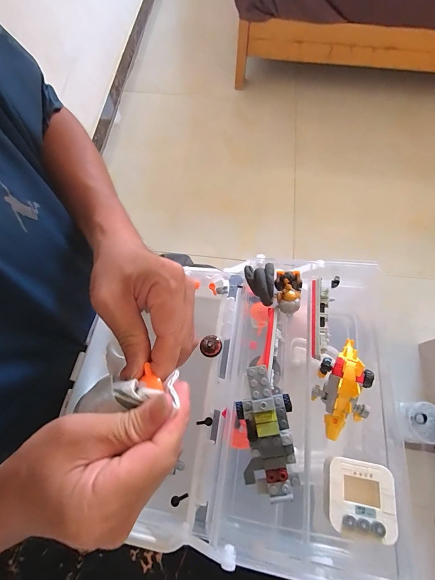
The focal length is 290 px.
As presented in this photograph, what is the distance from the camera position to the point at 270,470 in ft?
0.677

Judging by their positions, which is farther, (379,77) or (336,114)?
(336,114)

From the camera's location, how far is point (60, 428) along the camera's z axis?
0.610ft

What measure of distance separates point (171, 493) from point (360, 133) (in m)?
1.548

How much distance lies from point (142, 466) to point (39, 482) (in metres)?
0.060

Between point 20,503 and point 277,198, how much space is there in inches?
50.09

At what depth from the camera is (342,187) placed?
1516 mm

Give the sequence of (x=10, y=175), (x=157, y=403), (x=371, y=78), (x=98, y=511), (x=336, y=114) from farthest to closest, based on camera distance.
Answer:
(x=336, y=114) > (x=371, y=78) > (x=10, y=175) > (x=157, y=403) > (x=98, y=511)

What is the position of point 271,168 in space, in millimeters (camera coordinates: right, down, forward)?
(238, -531, 1256)

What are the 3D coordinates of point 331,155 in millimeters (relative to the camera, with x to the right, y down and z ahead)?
(564, -666, 1424)

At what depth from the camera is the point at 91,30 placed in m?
1.019

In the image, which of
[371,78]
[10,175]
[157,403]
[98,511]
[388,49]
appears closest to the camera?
[98,511]

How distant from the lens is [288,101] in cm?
123.2

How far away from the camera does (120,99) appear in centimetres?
123.1

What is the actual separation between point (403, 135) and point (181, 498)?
1559 mm

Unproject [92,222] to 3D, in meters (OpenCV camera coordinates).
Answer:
(-0.123, -0.066, 0.282)

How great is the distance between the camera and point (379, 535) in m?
0.173

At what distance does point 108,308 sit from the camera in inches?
8.93

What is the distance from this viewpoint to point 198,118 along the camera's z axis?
1.259m

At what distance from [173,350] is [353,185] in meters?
1.573

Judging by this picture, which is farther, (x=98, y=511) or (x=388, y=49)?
(x=388, y=49)

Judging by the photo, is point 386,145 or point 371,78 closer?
point 371,78

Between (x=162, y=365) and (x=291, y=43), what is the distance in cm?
134.6
